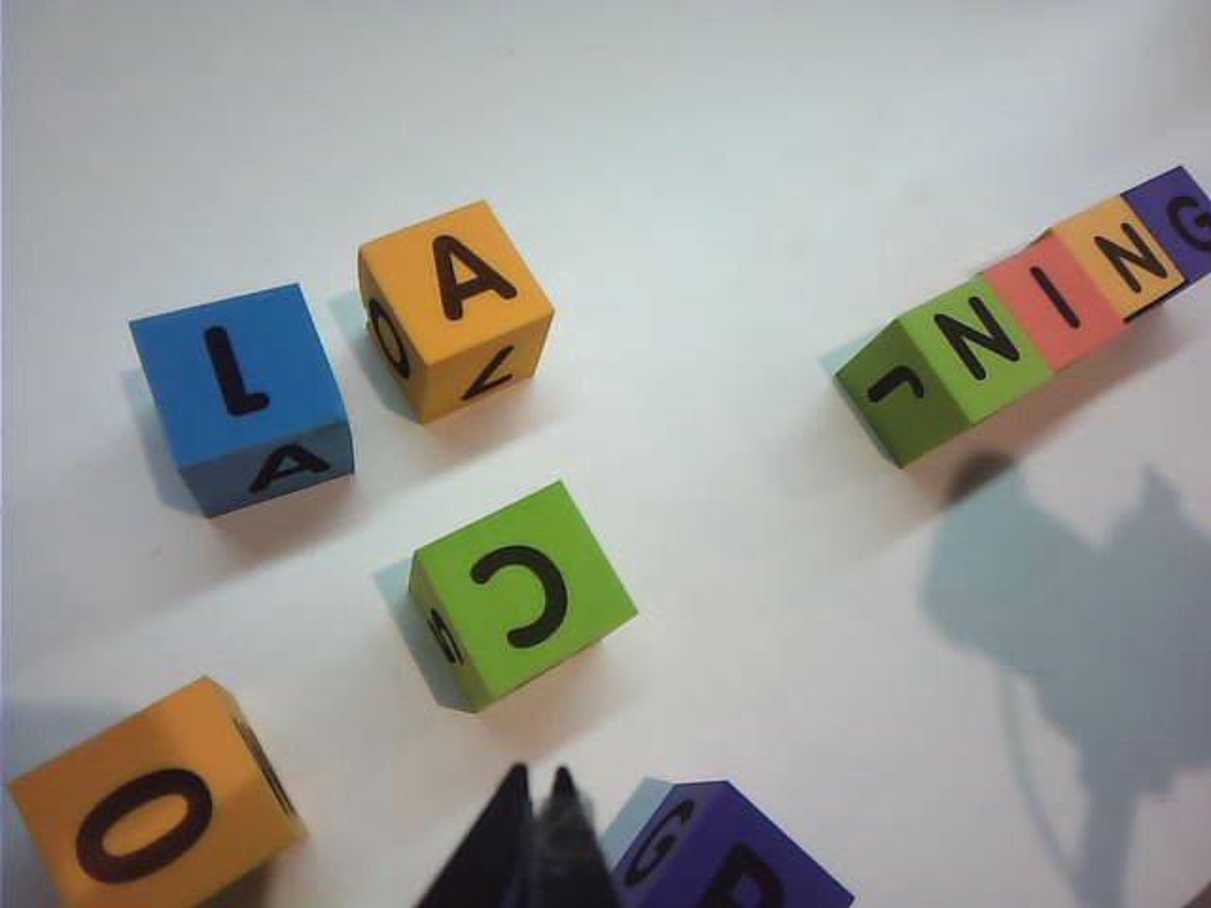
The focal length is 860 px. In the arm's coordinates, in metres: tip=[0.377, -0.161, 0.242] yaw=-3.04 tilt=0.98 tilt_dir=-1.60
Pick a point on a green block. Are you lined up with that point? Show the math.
Green block: pixel (515, 591)
Spot straight below the gripper: (463, 853)
Offset right in the picture ≈ 0.006 m
Offset up in the picture ≈ 0.071 m
Picture right, in the arm's axes = (cos(yaw), sin(yaw)) = (cos(-3.04), sin(-3.04)) = (-0.995, -0.101)
Picture up, in the arm's axes = (-sin(yaw), cos(yaw)) = (0.101, -0.995)
Move = offset right × picture right + offset up × picture up = 0.006 × (-0.995, -0.101) + 0.071 × (0.101, -0.995) = (0.001, -0.071) m
Goal = tip + move = (0.377, -0.161) + (0.001, -0.071) = (0.378, -0.232) m
Distance to move = √(0.001² + (-0.071)²) = 0.071 m
Lined up (within 0.02 m)? 0.071 ≥ 0.02, so no
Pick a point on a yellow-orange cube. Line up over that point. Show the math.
Yellow-orange cube: pixel (460, 313)
Spot straight below the gripper: (463, 853)
Offset right in the picture ≈ -0.020 m
Offset up in the picture ≈ 0.163 m
Picture right, in the arm's axes = (cos(yaw), sin(yaw)) = (cos(-3.04), sin(-3.04)) = (-0.995, -0.101)
Picture up, in the arm's axes = (-sin(yaw), cos(yaw)) = (0.101, -0.995)
Move = offset right × picture right + offset up × picture up = -0.020 × (-0.995, -0.101) + 0.163 × (0.101, -0.995) = (0.036, -0.160) m
Goal = tip + move = (0.377, -0.161) + (0.036, -0.160) = (0.413, -0.321) m
Distance to move = √(0.036² + (-0.160)²) = 0.164 m
Lined up already (within 0.02 m)? 0.164 ≥ 0.02, so no
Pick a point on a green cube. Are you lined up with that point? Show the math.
Green cube: pixel (956, 358)
Spot straight below the gripper: (463, 853)
Offset right in the picture ≈ 0.170 m
Offset up in the picture ≈ 0.178 m
Picture right, in the arm's axes = (cos(yaw), sin(yaw)) = (cos(-3.04), sin(-3.04)) = (-0.995, -0.101)
Picture up, in the arm's axes = (-sin(yaw), cos(yaw)) = (0.101, -0.995)
Move = offset right × picture right + offset up × picture up = 0.170 × (-0.995, -0.101) + 0.178 × (0.101, -0.995) = (-0.151, -0.194) m
Goal = tip + move = (0.377, -0.161) + (-0.151, -0.194) = (0.226, -0.355) m
Distance to move = √((-0.151)² + (-0.194)²) = 0.246 m
Lined up (within 0.02 m)? 0.246 ≥ 0.02, so no
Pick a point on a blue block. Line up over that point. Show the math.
Blue block: pixel (237, 369)
Spot straight below the gripper: (463, 853)
Offset right in the picture ≈ -0.083 m
Offset up in the picture ≈ 0.130 m
Picture right, in the arm's axes = (cos(yaw), sin(yaw)) = (cos(-3.04), sin(-3.04)) = (-0.995, -0.101)
Picture up, in the arm's axes = (-sin(yaw), cos(yaw)) = (0.101, -0.995)
Move = offset right × picture right + offset up × picture up = -0.083 × (-0.995, -0.101) + 0.130 × (0.101, -0.995) = (0.096, -0.121) m
Goal = tip + move = (0.377, -0.161) + (0.096, -0.121) = (0.473, -0.282) m
Distance to move = √(0.096² + (-0.121)²) = 0.154 m
Lined up already (within 0.02 m)? 0.154 ≥ 0.02, so no
